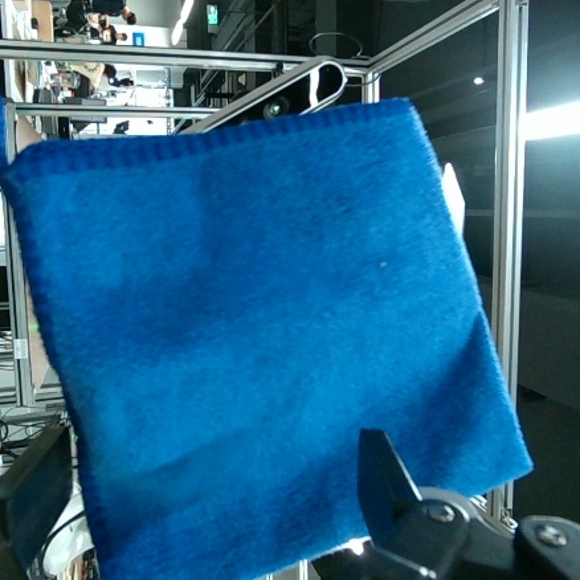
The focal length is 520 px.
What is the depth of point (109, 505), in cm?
14.5
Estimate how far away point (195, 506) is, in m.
0.15
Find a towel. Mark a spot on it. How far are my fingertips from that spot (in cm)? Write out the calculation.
Where the fingertips would meet: at (215, 461), depth ≈ 16.4 cm
Towel: at (257, 343), depth ≈ 16.1 cm
Ahead = object depth - fingertip depth = 16.1 - 16.4 = -0.3 cm
Right of the fingertips ≈ 1.3 cm
Down from the fingertips ≈ -3.9 cm
Distance = √(ahead² + right² + down²) = √((-0.3)² + 1.3² + (-3.9)²) = 4.1 cm
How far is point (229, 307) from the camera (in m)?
0.16
